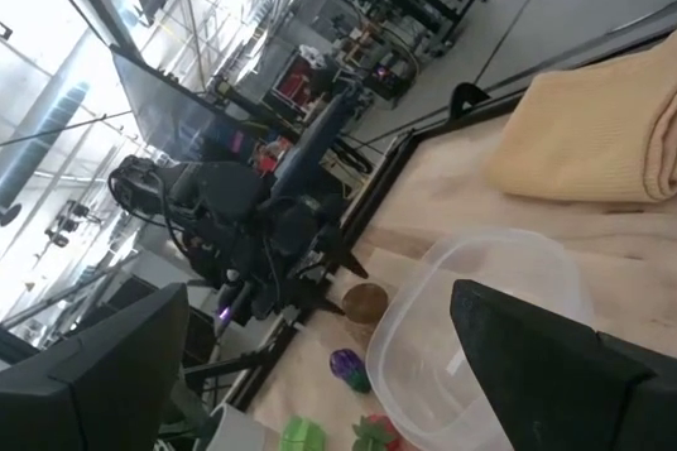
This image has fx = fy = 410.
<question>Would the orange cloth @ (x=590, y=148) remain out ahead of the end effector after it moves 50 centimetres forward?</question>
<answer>no</answer>
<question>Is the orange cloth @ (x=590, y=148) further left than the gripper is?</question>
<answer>no</answer>
